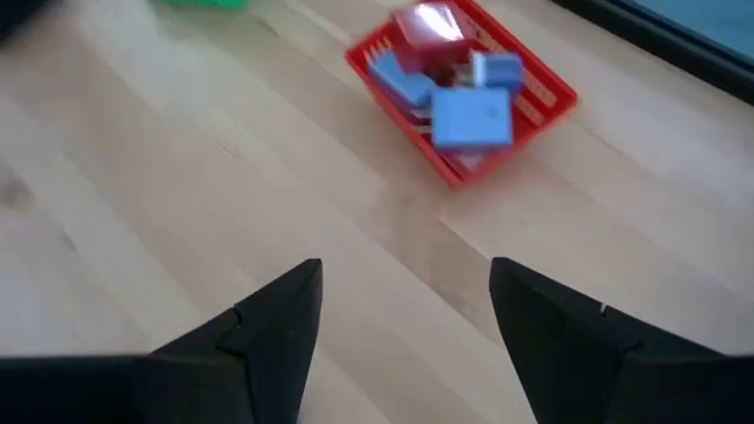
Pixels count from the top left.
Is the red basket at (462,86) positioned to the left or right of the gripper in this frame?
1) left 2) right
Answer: 2
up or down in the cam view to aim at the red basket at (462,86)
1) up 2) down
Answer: 1
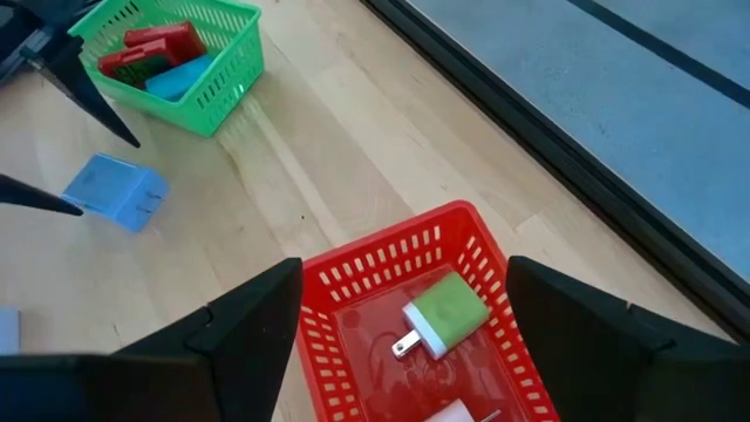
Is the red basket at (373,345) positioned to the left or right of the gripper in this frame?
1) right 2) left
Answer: 2
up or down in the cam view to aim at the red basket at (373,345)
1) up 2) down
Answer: 2
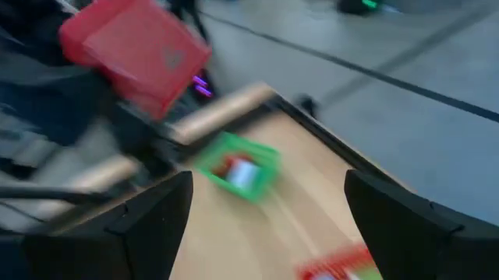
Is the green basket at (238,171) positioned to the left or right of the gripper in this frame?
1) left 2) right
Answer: 1
